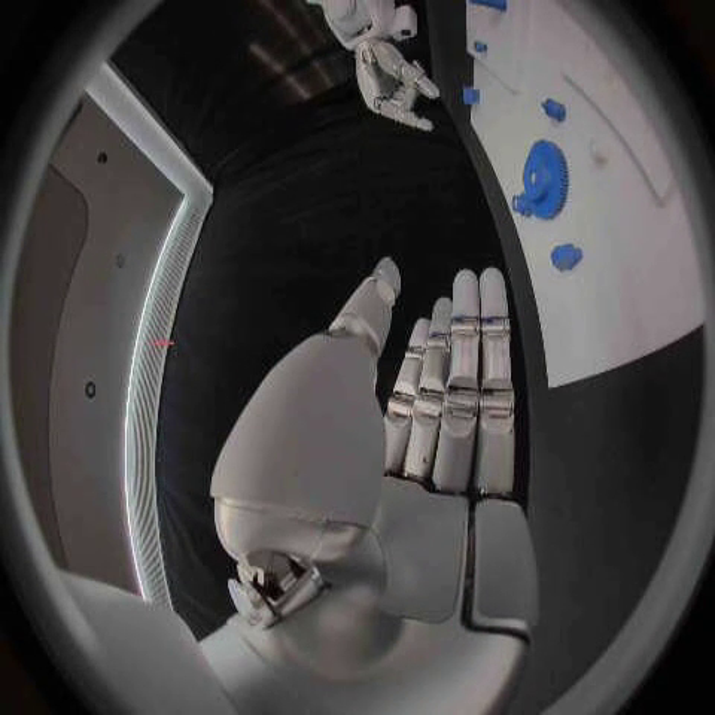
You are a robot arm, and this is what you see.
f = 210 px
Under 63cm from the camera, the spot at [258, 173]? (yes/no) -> no
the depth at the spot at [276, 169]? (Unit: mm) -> It's about 1111mm away.
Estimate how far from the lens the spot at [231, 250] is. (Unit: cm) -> Its depth is about 100.6cm.
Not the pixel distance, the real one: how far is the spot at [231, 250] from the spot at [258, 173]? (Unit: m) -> Around 0.613m.
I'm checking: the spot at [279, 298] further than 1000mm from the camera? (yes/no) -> no
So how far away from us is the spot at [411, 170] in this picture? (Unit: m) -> About 0.815m from the camera.
